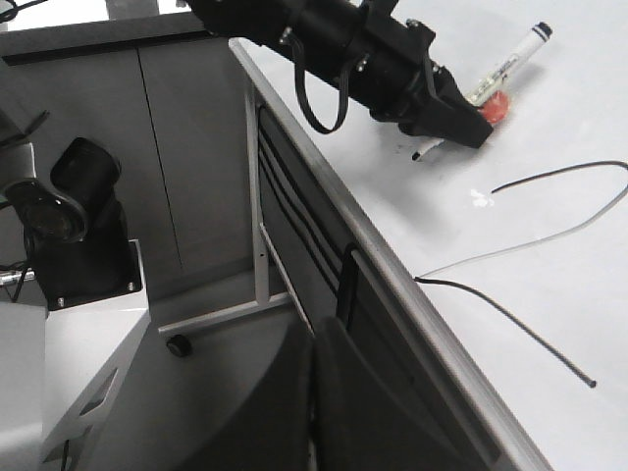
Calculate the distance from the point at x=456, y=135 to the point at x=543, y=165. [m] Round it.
~0.07 metres
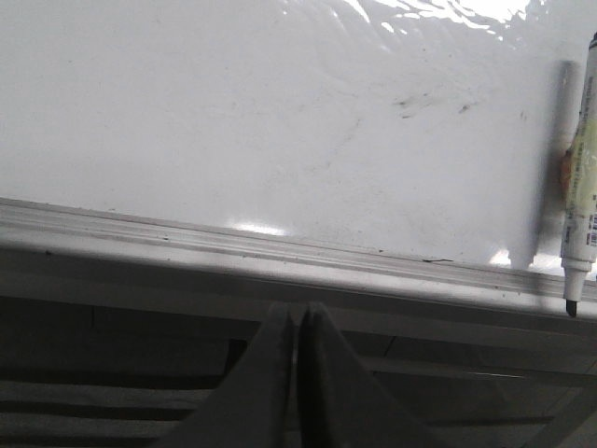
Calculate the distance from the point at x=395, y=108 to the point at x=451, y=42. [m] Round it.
~0.04 metres
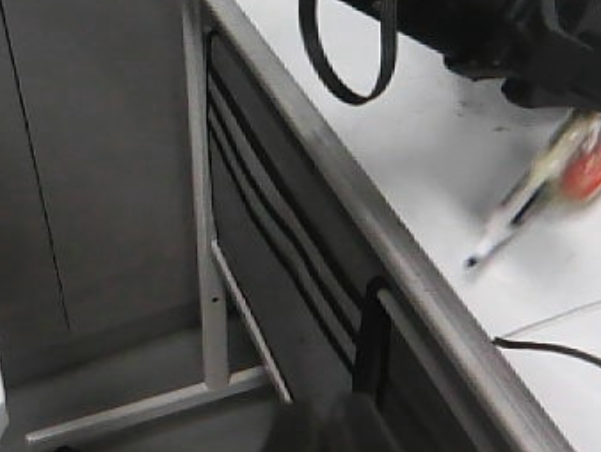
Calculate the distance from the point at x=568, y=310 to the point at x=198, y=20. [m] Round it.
~0.52 metres
